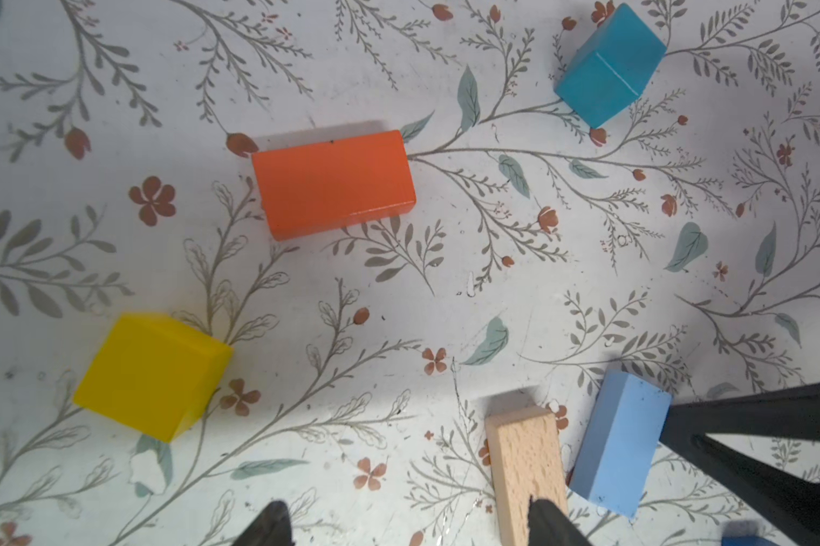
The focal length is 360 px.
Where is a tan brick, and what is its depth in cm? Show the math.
Position in the image: (525, 470)
Endpoints: (495, 491), (563, 481)
Apparent size = √((563 − 495)² + (491 − 481)²) = 69 px
Real size ≈ 3.2 cm
Distance from the camera = focal length × real size ÷ apparent size = 360 × 3.2 ÷ 69 = 16.7 cm
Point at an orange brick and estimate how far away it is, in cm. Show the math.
Position in the image: (332, 181)
Endpoints: (261, 198), (409, 166)
Apparent size = √((409 − 261)² + (198 − 166)²) = 151 px
Real size ≈ 5.9 cm
Distance from the camera = focal length × real size ÷ apparent size = 360 × 5.9 ÷ 151 = 14.1 cm
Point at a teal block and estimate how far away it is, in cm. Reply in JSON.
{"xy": [607, 64], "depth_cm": 16.1}
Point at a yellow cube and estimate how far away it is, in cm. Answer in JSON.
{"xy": [150, 374], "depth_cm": 11.5}
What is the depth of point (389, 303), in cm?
16.4
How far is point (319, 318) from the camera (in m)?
0.157
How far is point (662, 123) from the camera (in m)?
0.203
